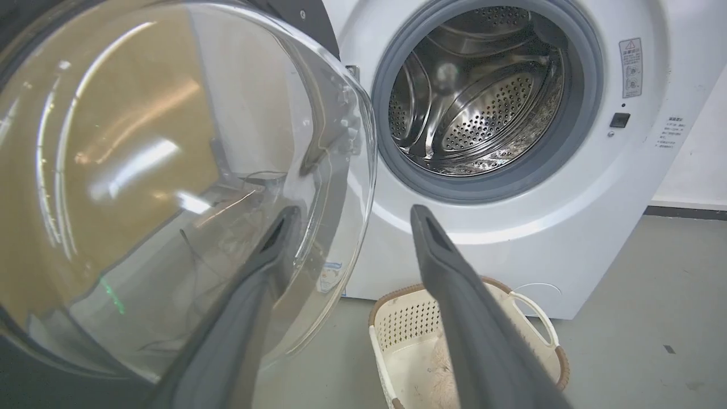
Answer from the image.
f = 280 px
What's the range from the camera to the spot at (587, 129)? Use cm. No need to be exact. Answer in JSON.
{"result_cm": 41}
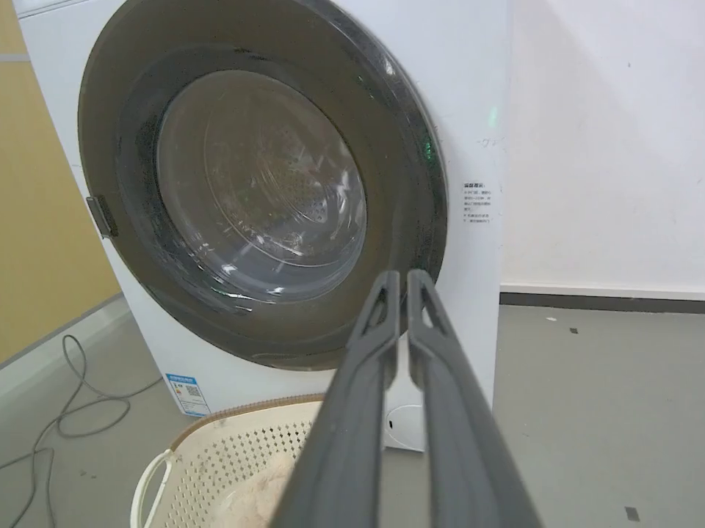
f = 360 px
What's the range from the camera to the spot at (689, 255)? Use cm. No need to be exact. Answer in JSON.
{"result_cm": 75}
